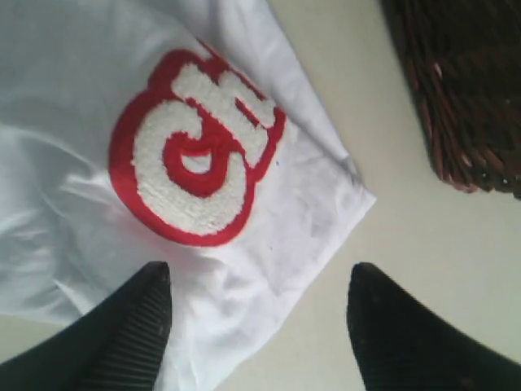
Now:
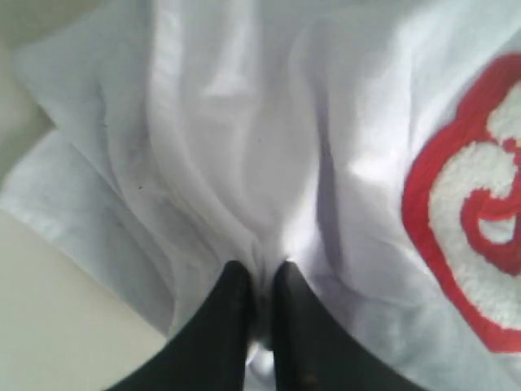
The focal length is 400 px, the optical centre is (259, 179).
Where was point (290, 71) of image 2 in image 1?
out of view
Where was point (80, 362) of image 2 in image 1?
out of view
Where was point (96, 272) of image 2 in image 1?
out of view
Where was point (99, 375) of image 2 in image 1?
out of view
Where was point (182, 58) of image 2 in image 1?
out of view
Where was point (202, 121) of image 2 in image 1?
out of view
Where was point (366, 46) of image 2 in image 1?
out of view
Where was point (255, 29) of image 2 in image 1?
out of view
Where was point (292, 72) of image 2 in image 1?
out of view
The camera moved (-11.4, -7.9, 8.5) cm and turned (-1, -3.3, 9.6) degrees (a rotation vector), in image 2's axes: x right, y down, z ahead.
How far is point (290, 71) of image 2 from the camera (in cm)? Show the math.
Same point in image 1: out of view, so can't triangulate
Depth ≈ 14.5 cm
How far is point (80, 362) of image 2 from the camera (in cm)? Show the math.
Same point in image 1: out of view, so can't triangulate
Depth ≈ 16.0 cm
